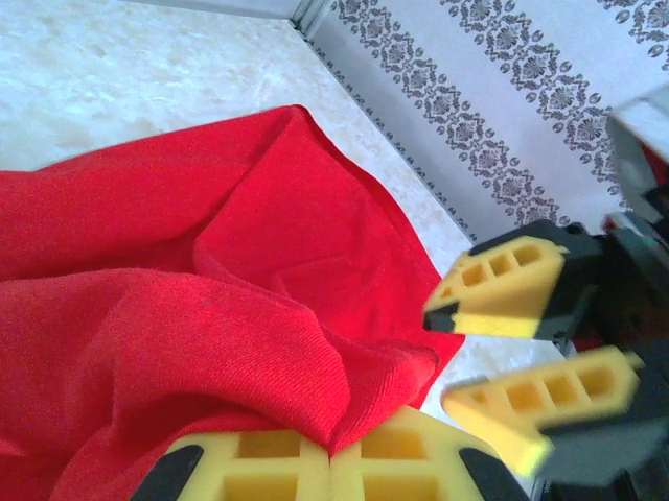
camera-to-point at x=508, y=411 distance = 139 mm.
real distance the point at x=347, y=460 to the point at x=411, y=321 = 387 mm.
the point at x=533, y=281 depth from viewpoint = 175 mm.
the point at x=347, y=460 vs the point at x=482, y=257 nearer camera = The point at x=347, y=460.
